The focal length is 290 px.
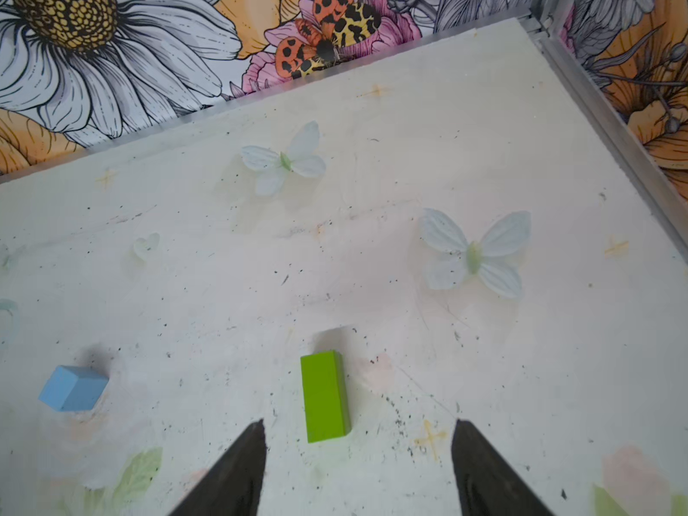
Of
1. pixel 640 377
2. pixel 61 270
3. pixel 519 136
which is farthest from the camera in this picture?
pixel 61 270

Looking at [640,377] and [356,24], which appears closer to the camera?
[640,377]

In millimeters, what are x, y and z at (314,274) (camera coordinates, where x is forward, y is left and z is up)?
(297, 30, -17)

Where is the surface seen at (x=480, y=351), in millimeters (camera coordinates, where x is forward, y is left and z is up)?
(239, -118, -76)

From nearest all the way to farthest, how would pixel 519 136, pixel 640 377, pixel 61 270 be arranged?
pixel 640 377 → pixel 519 136 → pixel 61 270

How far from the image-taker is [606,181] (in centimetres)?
27.3

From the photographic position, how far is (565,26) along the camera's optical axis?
40.1 centimetres

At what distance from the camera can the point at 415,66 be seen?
38.3cm

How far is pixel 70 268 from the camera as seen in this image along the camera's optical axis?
36.4cm

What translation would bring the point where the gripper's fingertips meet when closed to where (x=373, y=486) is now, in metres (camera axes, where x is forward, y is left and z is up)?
(0.126, -0.019, -0.113)

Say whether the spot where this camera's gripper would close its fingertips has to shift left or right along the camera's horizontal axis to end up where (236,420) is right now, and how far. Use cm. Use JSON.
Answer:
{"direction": "left", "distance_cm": 9.9}

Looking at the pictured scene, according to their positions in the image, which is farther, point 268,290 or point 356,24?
point 356,24

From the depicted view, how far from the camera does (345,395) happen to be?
0.243 metres

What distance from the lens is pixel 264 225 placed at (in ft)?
1.092

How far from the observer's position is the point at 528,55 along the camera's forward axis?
0.352m

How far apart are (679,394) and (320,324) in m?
0.288

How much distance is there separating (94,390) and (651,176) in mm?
606

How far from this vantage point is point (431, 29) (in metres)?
0.422

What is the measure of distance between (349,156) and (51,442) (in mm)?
403

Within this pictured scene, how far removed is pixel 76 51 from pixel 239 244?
29.5cm

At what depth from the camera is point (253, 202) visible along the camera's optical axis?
0.348 metres

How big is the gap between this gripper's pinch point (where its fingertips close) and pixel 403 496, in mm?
172

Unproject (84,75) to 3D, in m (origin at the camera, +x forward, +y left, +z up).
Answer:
(0.393, 0.323, 0.214)

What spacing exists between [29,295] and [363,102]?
1.493 feet

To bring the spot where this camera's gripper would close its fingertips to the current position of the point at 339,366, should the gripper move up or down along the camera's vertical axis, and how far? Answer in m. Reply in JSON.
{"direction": "down", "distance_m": 0.032}

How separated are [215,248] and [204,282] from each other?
0.038 meters

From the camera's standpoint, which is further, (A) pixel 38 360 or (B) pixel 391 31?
(B) pixel 391 31
